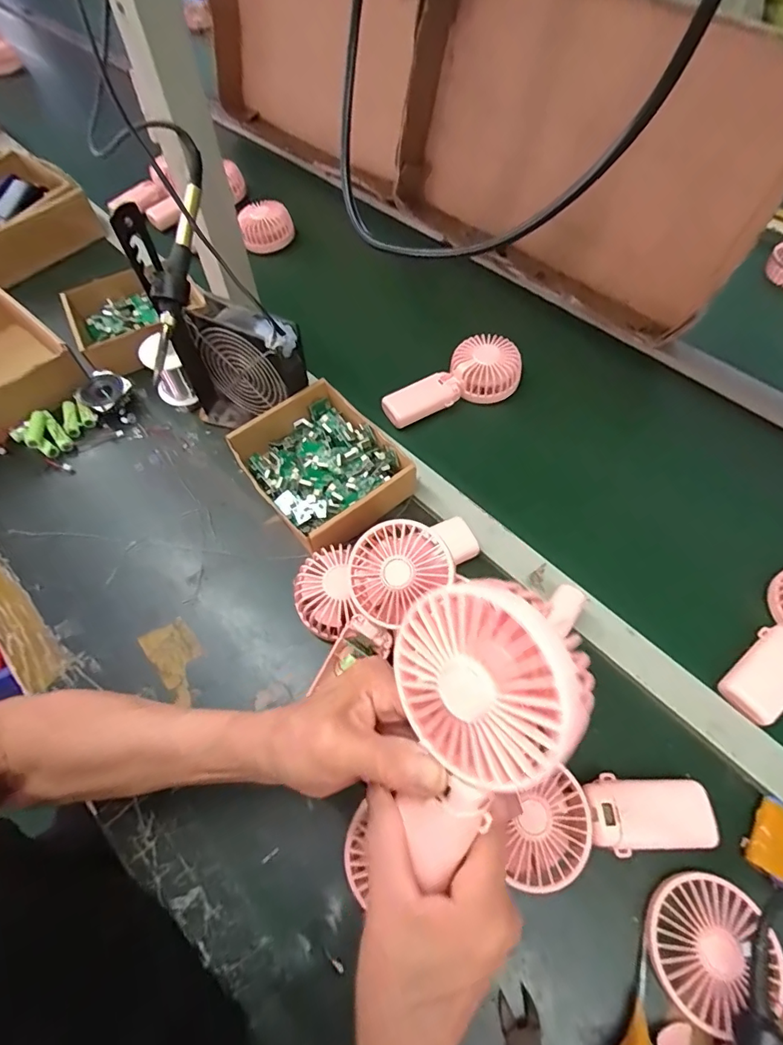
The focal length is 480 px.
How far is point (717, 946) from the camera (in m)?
0.329
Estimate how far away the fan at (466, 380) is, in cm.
60.1
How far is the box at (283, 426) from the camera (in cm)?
52.7
